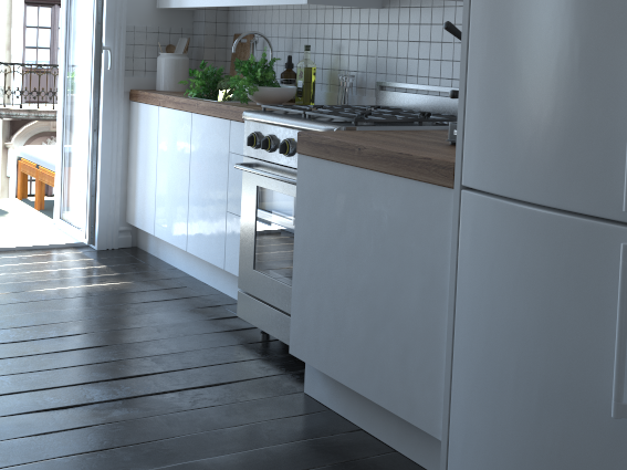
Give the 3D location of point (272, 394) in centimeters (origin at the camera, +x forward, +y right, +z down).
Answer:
(336, -14, 52)

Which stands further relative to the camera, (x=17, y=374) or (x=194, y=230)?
(x=194, y=230)

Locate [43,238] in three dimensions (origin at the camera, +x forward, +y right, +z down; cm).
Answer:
(545, -151, 2)

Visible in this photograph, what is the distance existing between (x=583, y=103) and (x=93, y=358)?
214 cm

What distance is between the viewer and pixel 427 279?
8.77 ft

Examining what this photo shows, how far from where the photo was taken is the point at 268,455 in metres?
2.87

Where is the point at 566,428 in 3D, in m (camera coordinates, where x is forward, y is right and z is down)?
(2.26, 0.55, 0.42)

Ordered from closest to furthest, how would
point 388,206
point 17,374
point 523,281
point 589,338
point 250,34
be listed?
point 589,338 → point 523,281 → point 388,206 → point 17,374 → point 250,34

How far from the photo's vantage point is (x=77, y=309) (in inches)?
165

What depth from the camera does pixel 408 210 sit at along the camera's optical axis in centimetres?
272

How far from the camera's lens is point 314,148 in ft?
10.1

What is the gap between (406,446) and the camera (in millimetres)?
2923

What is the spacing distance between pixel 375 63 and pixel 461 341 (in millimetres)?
1923

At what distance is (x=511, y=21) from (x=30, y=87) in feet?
36.8

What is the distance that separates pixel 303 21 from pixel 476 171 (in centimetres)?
242

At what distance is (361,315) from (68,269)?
2357 millimetres

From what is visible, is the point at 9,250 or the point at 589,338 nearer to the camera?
the point at 589,338

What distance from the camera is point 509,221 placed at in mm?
2351

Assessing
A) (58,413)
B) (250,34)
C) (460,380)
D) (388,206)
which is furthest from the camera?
(250,34)

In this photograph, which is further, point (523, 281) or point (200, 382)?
point (200, 382)

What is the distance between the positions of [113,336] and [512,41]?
217 centimetres

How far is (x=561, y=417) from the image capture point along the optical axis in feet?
7.46

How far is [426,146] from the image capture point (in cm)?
287
